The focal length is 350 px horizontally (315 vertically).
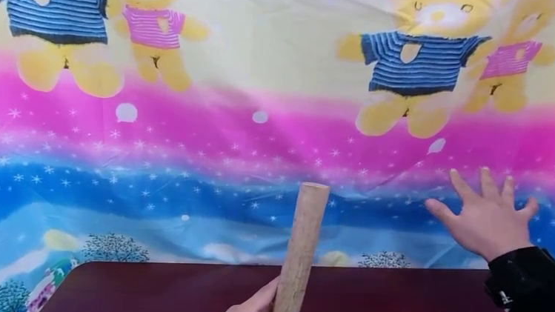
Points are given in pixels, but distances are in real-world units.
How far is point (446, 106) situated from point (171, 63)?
0.48 m

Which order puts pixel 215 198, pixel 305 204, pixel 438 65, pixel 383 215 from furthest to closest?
pixel 383 215
pixel 215 198
pixel 438 65
pixel 305 204

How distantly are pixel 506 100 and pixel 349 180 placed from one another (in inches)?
12.84

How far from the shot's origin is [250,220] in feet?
2.48

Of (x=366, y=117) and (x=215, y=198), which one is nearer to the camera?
(x=366, y=117)

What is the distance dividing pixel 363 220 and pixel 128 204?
1.691 feet

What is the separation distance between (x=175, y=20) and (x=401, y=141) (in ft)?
1.49

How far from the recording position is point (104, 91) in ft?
2.11

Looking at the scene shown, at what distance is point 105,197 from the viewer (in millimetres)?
690

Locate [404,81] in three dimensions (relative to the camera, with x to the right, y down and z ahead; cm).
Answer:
(20.7, -13.4, 59.4)

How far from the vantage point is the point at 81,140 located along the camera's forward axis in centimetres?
63.8

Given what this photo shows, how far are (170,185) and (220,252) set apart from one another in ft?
0.69

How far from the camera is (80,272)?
79.5 centimetres

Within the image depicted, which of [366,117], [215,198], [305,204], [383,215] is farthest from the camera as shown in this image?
[383,215]

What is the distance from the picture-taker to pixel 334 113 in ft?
2.12

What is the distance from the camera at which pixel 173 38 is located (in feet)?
1.84

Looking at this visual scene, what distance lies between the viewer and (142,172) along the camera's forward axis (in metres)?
0.70

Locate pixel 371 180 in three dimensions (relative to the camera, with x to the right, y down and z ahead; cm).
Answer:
(19.1, 5.6, 71.8)

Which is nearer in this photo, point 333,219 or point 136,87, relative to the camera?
point 136,87

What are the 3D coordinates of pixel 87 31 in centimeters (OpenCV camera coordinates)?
(-32.1, -23.3, 60.9)

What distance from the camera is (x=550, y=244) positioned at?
72.1cm

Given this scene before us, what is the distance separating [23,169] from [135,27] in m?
0.37

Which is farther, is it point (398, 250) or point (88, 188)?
point (398, 250)
